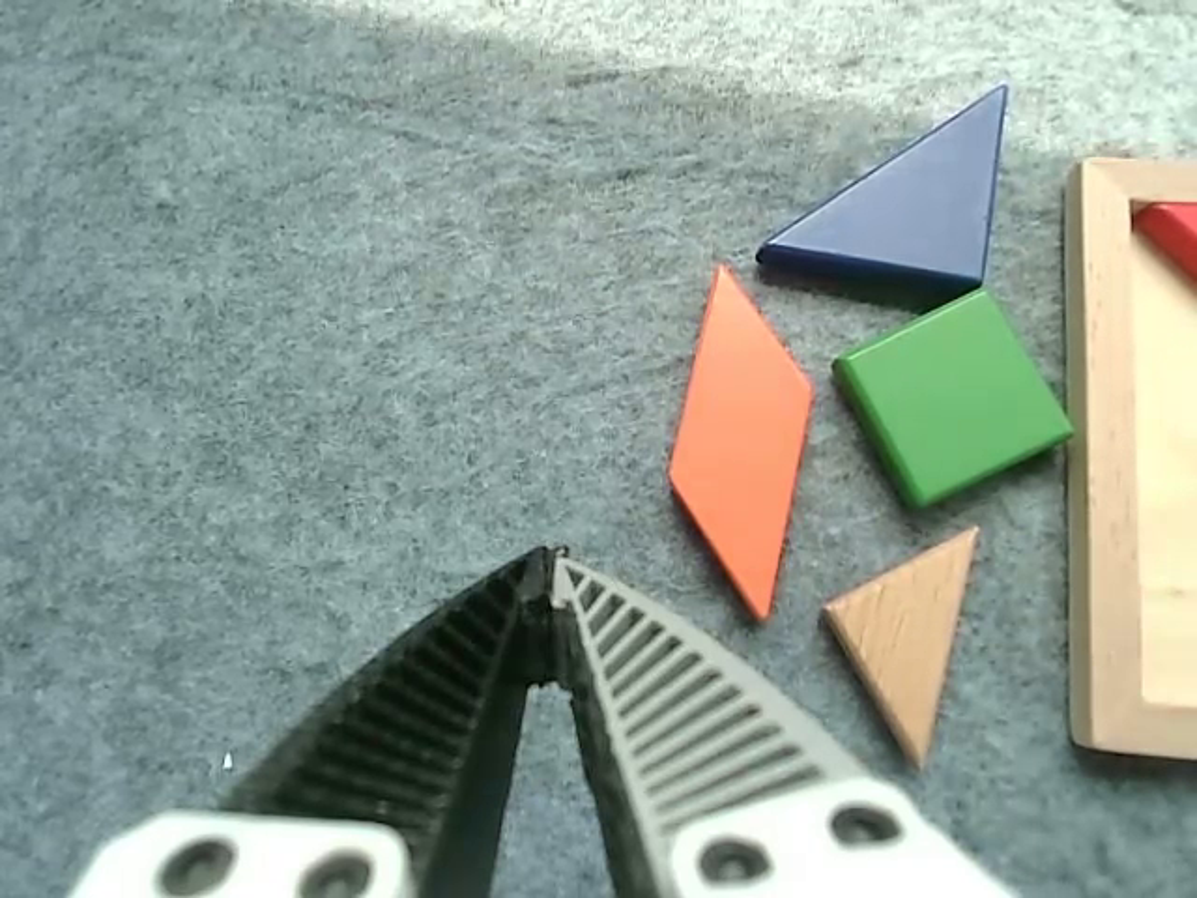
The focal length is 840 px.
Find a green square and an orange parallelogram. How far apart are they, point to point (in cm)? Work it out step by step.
Green square: at (952, 399), depth ≈ 17.2 cm
Orange parallelogram: at (741, 433), depth ≈ 17.3 cm
Difference across the image ≈ 4.3 cm
Depth difference = 17.3 - 17.2 = 0.1 cm
Total distance = √(difference across the image² + depth difference²) = √(4.3² + 0.1²) = 4.3 cm
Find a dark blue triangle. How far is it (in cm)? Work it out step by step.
Location: (906, 199)
Edge pixels: (877, 167), (960, 292)
Size in pixels = √((960 - 877)² + (292 - 167)²) = 150 px
Actual size ≈ 3.2 cm
Depth = focal length × actual size / size in pixels = 840 × 3.2 / 150 = 17.9 cm
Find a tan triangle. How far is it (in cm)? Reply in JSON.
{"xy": [906, 633], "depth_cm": 16.4}
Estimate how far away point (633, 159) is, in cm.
19.8
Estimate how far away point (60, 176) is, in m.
0.209
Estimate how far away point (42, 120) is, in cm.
21.3
